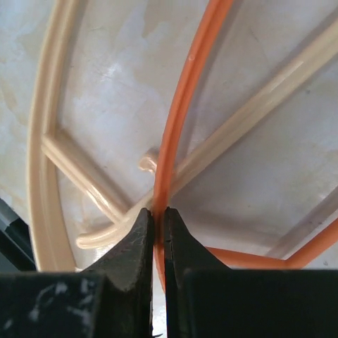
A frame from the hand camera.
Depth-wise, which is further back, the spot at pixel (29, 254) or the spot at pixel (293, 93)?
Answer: The spot at pixel (29, 254).
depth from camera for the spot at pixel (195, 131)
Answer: 0.140 metres.
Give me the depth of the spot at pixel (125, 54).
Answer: 0.139 metres.
